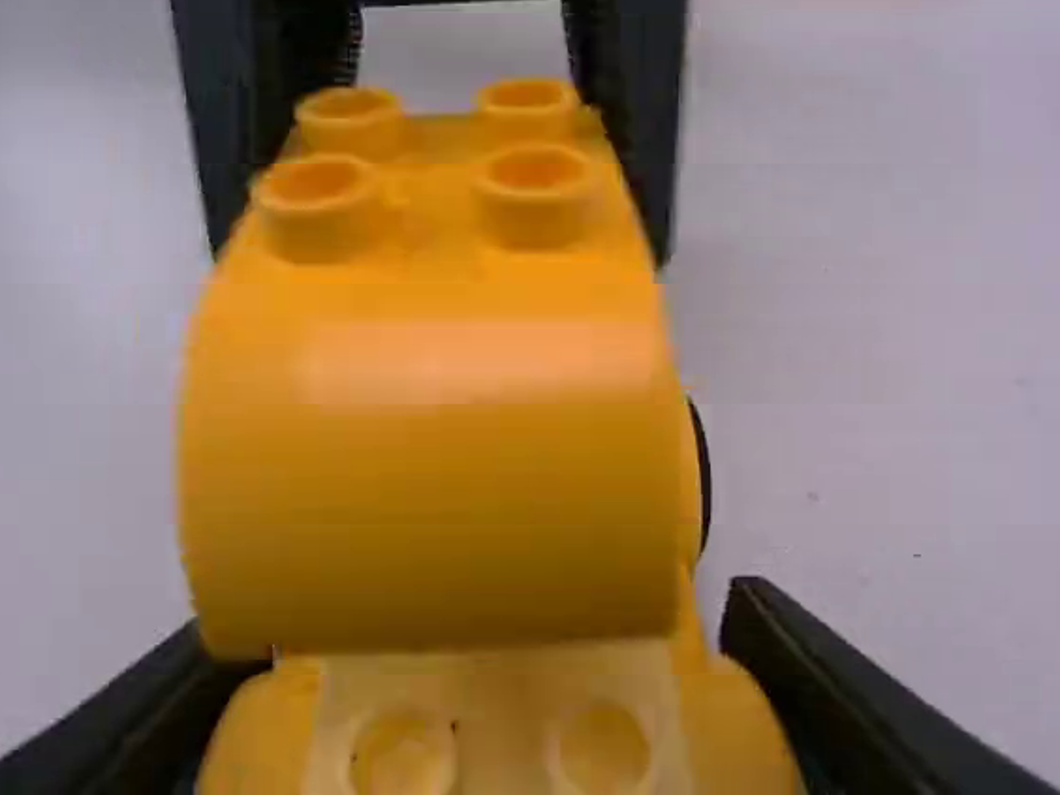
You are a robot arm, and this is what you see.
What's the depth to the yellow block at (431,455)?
5 centimetres
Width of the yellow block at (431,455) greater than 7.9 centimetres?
No
